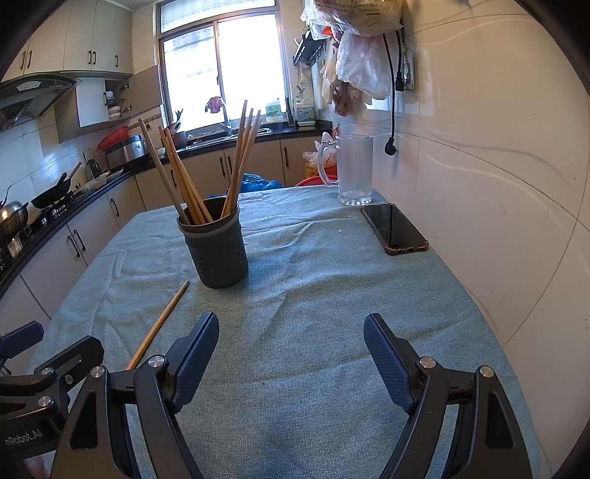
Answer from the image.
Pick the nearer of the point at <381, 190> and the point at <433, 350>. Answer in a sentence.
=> It's the point at <433, 350>.
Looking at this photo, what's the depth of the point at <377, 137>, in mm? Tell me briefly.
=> 700 mm, roughly.
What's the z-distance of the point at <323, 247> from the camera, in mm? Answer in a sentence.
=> Its depth is about 357 mm.
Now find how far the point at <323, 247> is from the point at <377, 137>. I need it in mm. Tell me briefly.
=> Somewhere around 600 mm.
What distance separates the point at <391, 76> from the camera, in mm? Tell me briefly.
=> Roughly 451 mm from the viewpoint.
